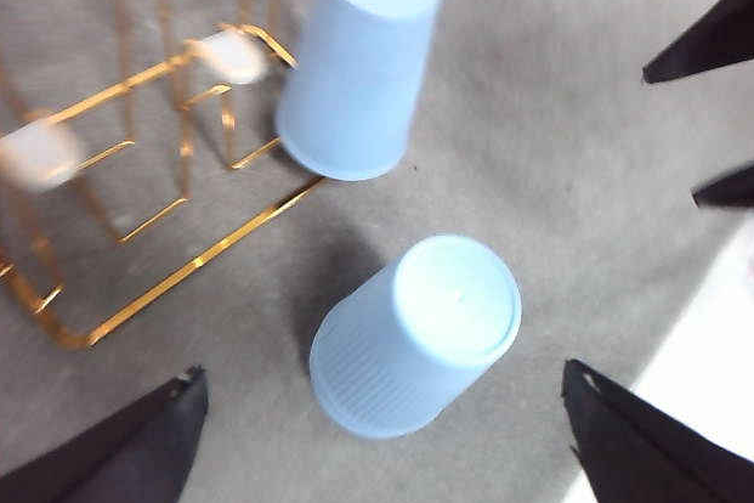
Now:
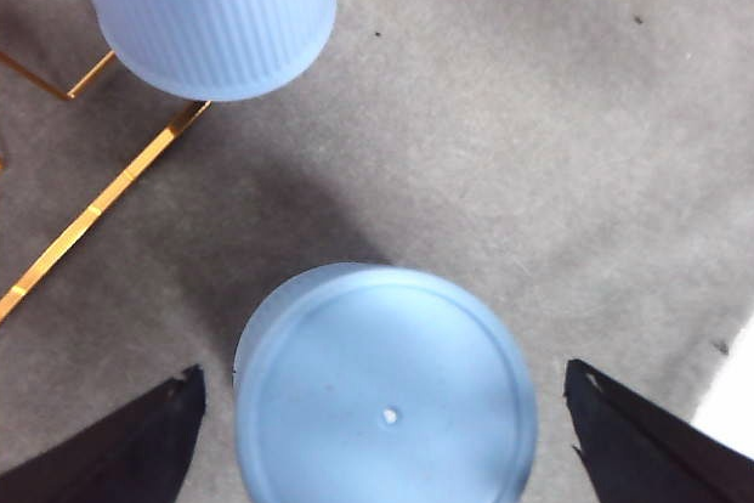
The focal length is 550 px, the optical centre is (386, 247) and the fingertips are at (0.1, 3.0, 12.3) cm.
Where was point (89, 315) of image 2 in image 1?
[217, 299]
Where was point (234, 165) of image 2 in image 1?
[322, 226]
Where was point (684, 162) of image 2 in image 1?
[596, 273]
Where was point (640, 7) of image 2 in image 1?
[571, 181]
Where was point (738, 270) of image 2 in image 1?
[631, 345]
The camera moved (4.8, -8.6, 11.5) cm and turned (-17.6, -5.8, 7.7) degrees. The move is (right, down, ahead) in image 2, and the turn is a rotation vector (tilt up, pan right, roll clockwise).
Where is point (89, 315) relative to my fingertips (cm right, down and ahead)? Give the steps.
Same point in image 1: (217, 299)
Lens distortion: small
Without the rotation = (217, 299) rotated by (17.6, 5.8, -7.7) degrees = (272, 148)
Disparity in x = 272 − 89 = 183 px
Pixels from centre = 272 − 386 = -114 px
Depth = (focal length × move right − pixels from centre × move ahead) ÷ disparity = (550 × 4.8 − (-114) × 11.5) ÷ 183 = (2640 − (-1311)) ÷ 183 = 3951 ÷ 183 = 21.6 cm
Right of the camera = (x − centre x) × depth ÷ focal length = (89 − 386) × 21.6 ÷ 550 = -11.7 cm
Down from the camera = (y − centre y) × depth ÷ focal length = (315 − 247) × 21.6 ÷ 550 = 2.7 cm
From the fingertips = (right, down, depth) − fingertips = (-11.7, 2.7, 21.6) − (0.1, 3.0, 12.3) = (-11.8, -0.3, 9.3) cm
Between the fingers? no
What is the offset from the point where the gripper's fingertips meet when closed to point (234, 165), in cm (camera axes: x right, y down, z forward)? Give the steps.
Same point in image 1: (322, 226)
Lens distortion: small
Without the rotation = (322, 226) rotated by (17.6, 5.8, -7.7) degrees = (362, 56)
Disparity in x = 362 − 234 = 128 px
Pixels from centre = 362 − 386 = -24 px
Depth = (focal length × move right − pixels from centre × move ahead) ÷ disparity = (550 × 4.8 − (-24) × 11.5) ÷ 128 = (2640 − (-276)) ÷ 128 = 2916 ÷ 128 = 22.8 cm
Right of the camera = (x − centre x) × depth ÷ focal length = (234 − 386) × 22.8 ÷ 550 = -6.3 cm
Down from the camera = (y − centre y) × depth ÷ focal length = (165 − 247) × 22.8 ÷ 550 = -3.4 cm
From the fingertips = (right, down, depth) − fingertips = (-6.3, -3.4, 22.8) − (0.1, 3.0, 12.3) = (-6.4, -6.4, 10.5) cm
Between the fingers? no
